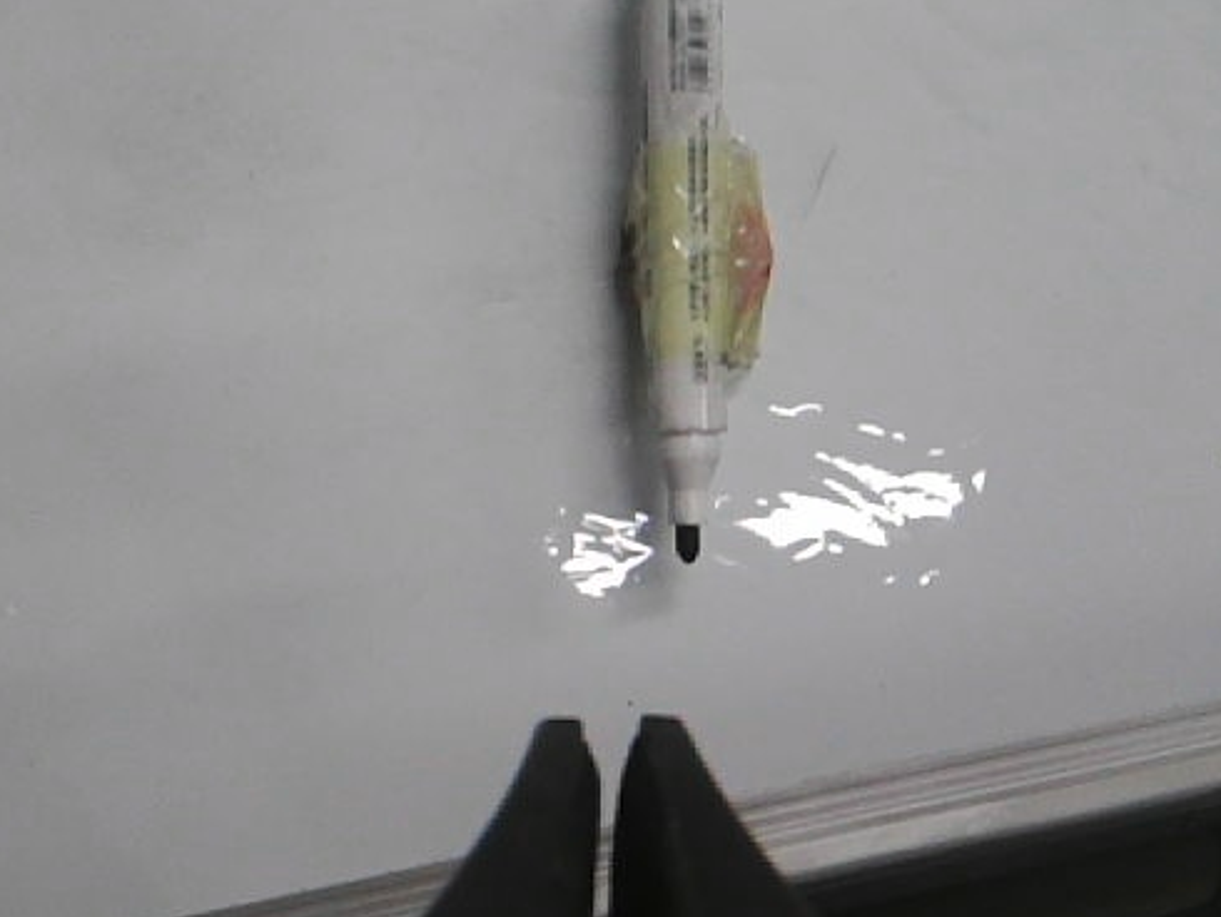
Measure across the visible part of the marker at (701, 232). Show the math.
True size ≈ 2.7 cm
Endpoints: (635, 240), (767, 226)
Apparent size = √((767 − 635)² + (240 − 226)²) = 133 px
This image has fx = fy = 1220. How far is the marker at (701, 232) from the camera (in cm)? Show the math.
Depth = focal length × true size / apparent size = 1220 × 2.7 / 133 = 24.8 cm
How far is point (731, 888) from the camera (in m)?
0.083
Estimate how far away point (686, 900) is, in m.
0.081
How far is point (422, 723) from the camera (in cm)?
25.2
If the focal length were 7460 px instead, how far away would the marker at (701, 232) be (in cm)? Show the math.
Depth = focal length × true size / apparent size = 7460 × 2.7 / 133 = 151.4 cm
